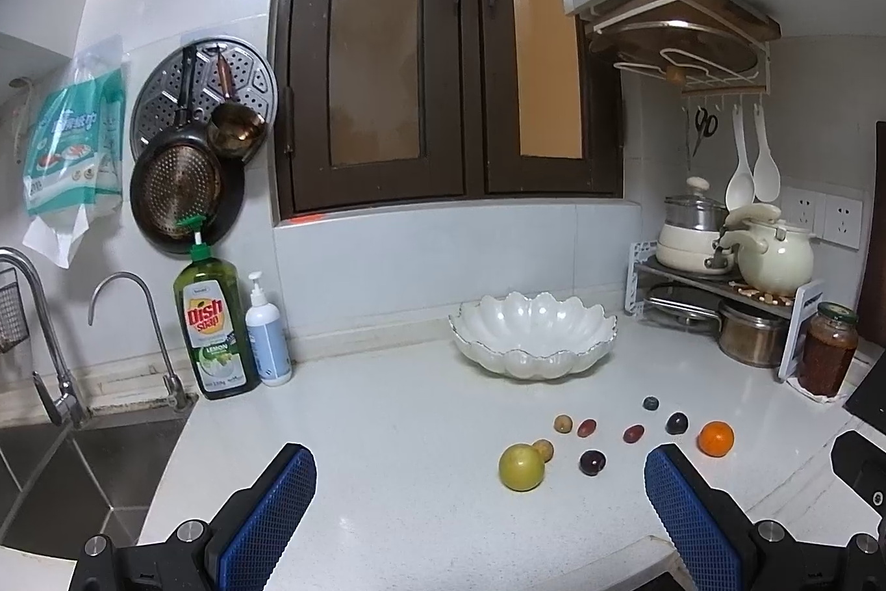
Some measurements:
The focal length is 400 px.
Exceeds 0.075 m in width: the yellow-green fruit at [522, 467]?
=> no
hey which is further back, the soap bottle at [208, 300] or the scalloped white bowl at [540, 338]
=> scalloped white bowl
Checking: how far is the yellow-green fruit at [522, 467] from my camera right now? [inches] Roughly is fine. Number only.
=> 15
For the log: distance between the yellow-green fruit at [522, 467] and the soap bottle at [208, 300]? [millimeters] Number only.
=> 507
